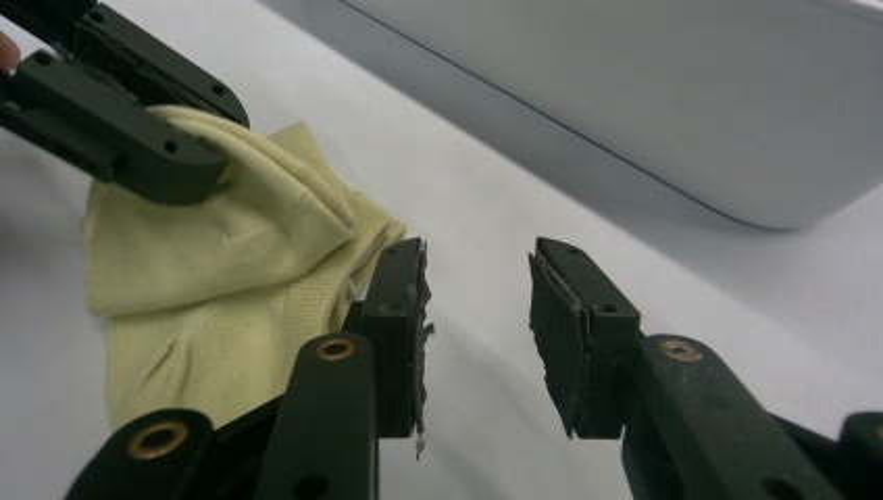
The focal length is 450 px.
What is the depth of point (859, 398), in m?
0.129
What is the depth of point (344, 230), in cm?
12.8
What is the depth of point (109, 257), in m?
0.132
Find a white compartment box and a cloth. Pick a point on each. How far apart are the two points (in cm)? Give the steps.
White compartment box: pixel (725, 88), depth ≈ 12.7 cm
Cloth: pixel (225, 278), depth ≈ 13.2 cm
Difference across the image ≈ 15.3 cm
Depth difference = 13.2 − 12.7 = 0.5 cm
Straight-line distance = √(difference across the image² + depth difference²) = √(15.3² + 0.5²) = 15.3 cm
